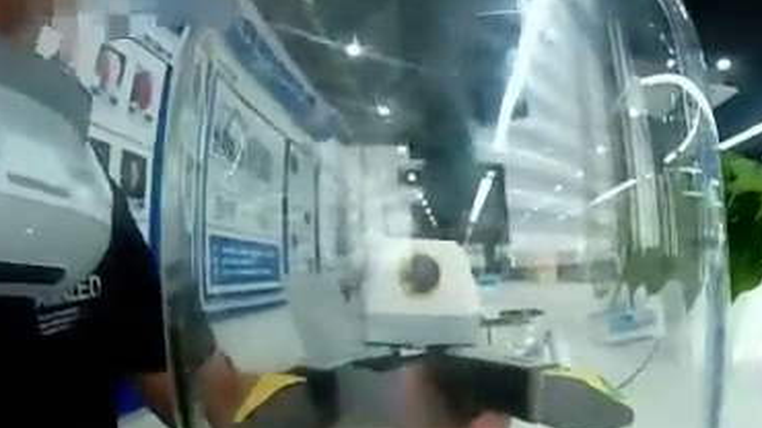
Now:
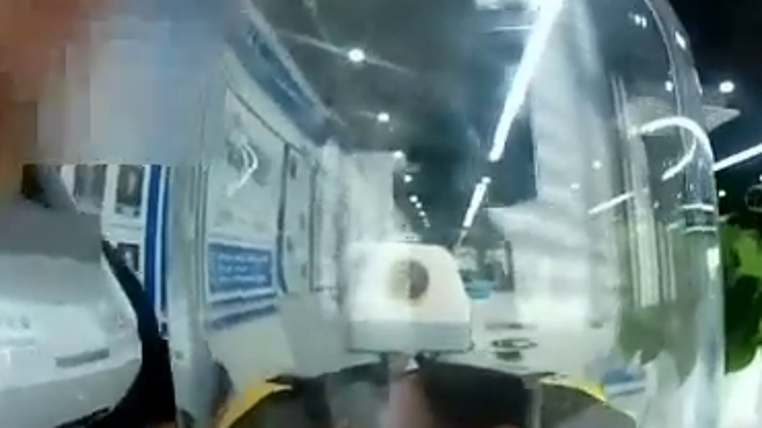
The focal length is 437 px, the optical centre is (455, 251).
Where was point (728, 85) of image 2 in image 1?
[725, 62]
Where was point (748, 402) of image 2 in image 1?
[758, 331]
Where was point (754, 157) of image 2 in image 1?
[757, 136]
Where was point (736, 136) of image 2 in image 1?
[737, 115]
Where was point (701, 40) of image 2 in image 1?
[700, 14]
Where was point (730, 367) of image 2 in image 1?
[737, 293]
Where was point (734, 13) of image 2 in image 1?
out of view
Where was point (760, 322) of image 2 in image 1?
out of view
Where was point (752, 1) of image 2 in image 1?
out of view
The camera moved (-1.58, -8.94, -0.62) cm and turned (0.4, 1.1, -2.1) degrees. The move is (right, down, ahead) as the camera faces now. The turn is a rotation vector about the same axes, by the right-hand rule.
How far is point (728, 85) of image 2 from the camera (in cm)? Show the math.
In image 1: (725, 62)
Lens distortion: too large to triangulate
Depth by eye ≈ 303.3 cm
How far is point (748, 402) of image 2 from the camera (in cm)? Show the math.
In image 1: (758, 331)
Lens distortion: too large to triangulate
Depth by eye ≈ 53.2 cm
